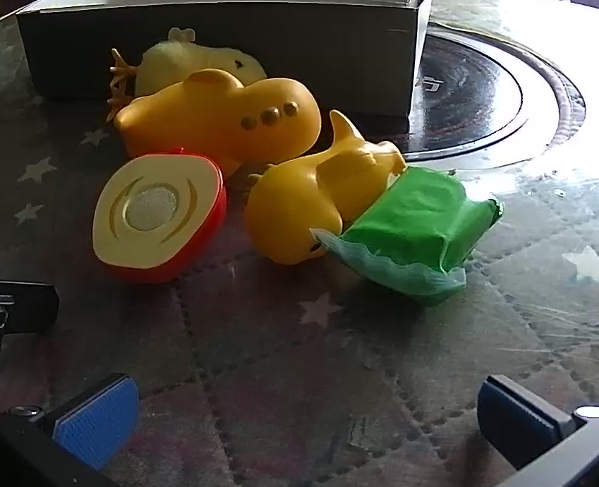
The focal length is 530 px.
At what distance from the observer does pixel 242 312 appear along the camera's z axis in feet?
0.636

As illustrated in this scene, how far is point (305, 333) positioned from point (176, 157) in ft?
0.295

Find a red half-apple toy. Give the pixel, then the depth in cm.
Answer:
(160,223), 19.4 cm

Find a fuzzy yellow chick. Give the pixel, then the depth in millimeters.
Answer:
[195, 57], 270 millimeters

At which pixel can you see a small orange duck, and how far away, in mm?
(308, 209), 192 mm

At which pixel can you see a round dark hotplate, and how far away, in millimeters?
[485, 96], 337 millimeters

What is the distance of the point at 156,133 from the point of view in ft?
0.762

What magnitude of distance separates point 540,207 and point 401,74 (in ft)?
0.381

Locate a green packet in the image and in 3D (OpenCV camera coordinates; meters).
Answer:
(414, 237), at (0.039, -0.002, 0.177)

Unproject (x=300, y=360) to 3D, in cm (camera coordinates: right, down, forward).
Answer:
(0.0, 4.0, 17.6)

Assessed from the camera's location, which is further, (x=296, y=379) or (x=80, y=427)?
(x=296, y=379)

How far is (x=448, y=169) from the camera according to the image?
26.7 cm

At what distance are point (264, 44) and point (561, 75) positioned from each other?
0.784ft

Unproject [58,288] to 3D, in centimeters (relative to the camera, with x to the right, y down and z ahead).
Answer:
(-10.3, 1.9, 20.7)

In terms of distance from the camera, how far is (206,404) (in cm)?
16.4

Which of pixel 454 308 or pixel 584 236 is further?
pixel 584 236

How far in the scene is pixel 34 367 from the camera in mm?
175

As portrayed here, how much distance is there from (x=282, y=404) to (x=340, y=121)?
0.122m

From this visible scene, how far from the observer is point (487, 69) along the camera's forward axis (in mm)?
373

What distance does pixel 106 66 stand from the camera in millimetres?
330

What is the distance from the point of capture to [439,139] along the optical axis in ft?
0.960

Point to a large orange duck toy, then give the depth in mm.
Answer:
(216, 117), 233 mm
